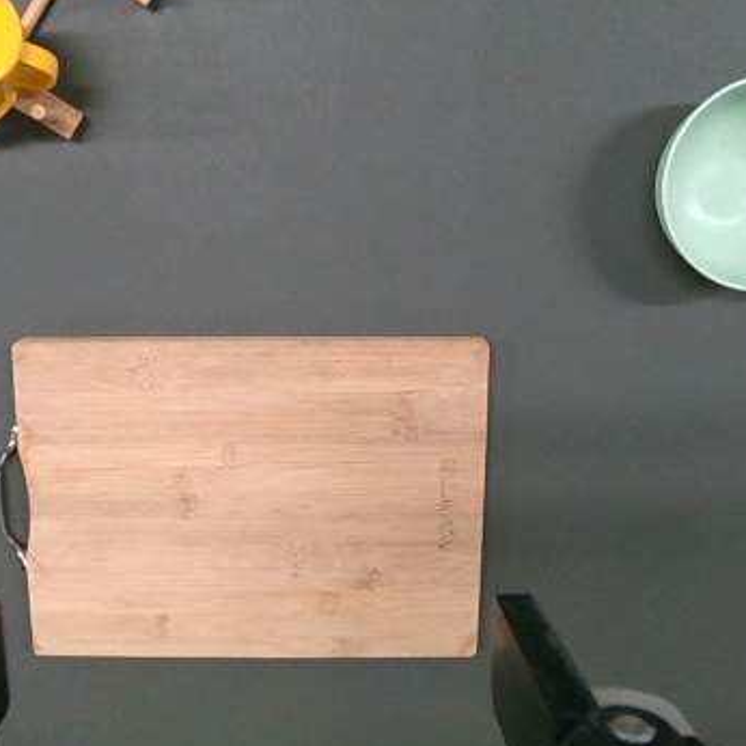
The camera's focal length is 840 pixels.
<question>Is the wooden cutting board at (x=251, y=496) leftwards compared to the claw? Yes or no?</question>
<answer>yes</answer>
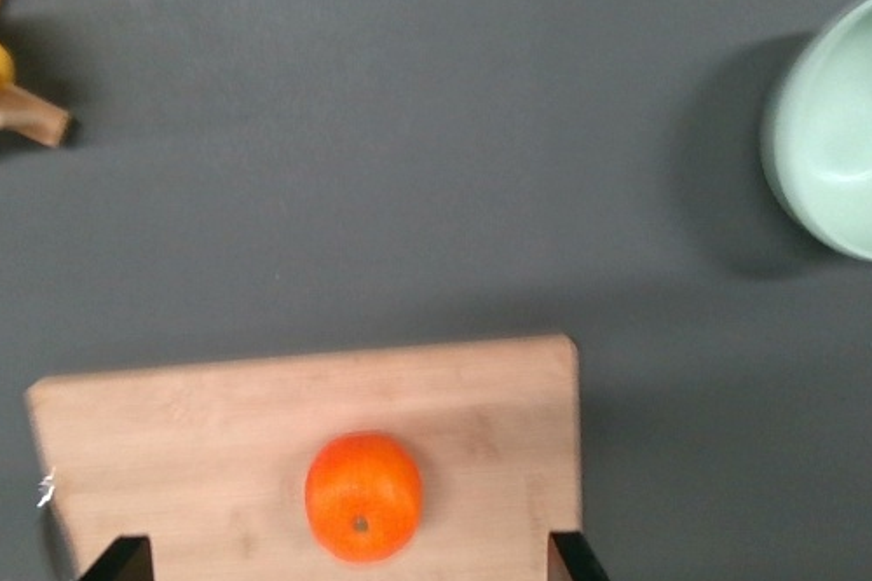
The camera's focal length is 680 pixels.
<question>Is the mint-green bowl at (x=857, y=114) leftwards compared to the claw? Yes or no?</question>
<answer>no</answer>
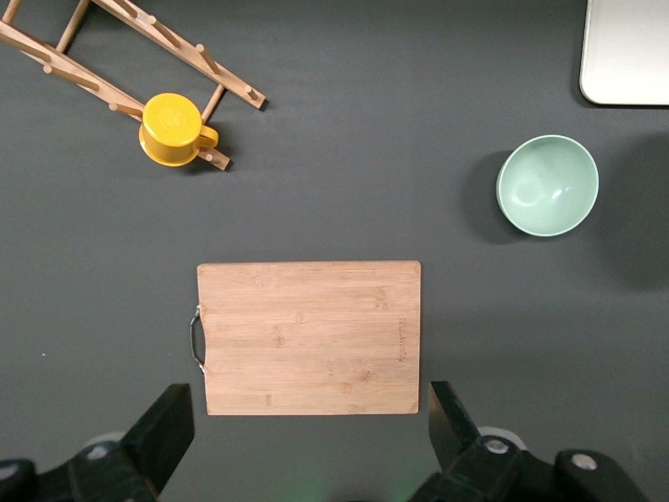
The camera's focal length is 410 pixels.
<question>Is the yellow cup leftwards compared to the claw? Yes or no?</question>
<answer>yes</answer>
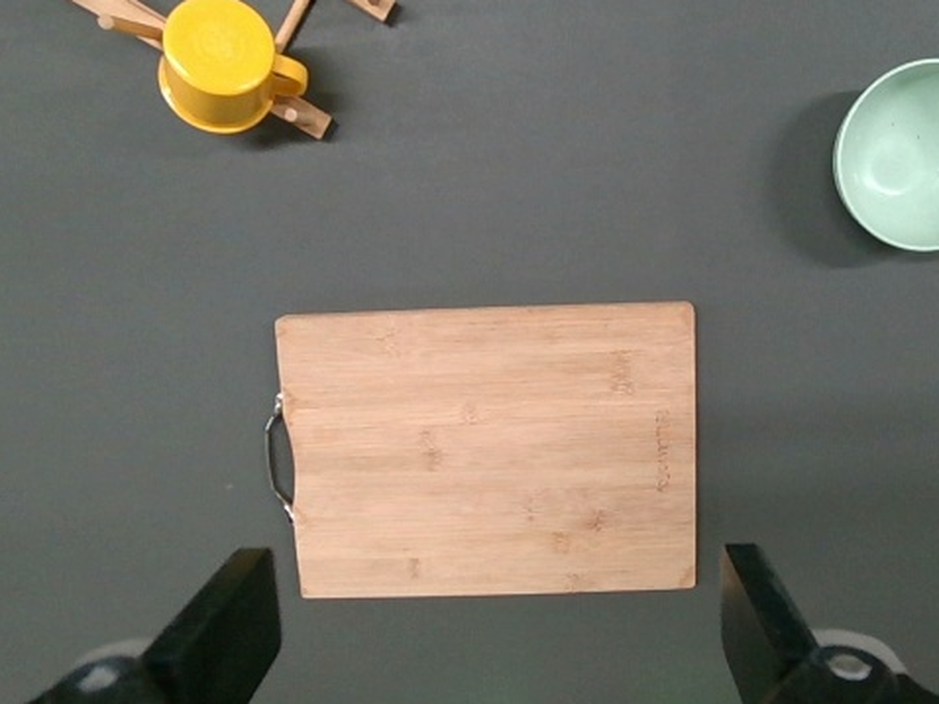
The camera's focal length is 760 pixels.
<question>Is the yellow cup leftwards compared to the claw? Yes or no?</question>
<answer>yes</answer>
